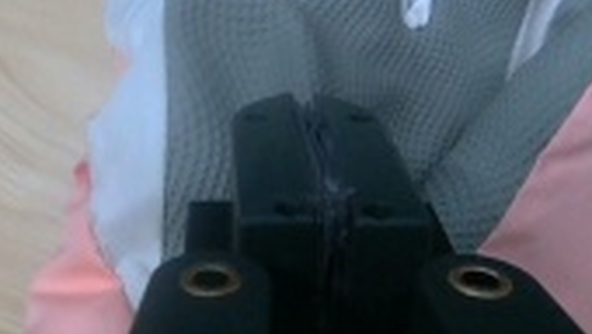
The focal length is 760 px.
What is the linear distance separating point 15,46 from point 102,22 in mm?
31

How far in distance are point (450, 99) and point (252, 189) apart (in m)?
0.065

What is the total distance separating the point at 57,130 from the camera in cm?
23.4

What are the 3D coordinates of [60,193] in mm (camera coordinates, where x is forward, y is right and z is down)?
(222, -71, 8)

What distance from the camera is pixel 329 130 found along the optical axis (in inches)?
3.89

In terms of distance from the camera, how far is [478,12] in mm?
147

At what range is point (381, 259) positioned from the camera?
0.259 ft

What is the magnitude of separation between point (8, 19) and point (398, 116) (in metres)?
0.177

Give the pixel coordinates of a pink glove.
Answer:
(583, 217)

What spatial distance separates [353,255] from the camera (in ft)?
0.258

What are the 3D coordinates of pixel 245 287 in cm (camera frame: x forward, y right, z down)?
(7.1, -0.5, 1.1)

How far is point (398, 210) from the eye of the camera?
80 millimetres

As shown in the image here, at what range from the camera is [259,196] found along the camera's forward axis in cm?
8.4

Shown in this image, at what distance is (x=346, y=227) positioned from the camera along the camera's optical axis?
81 mm
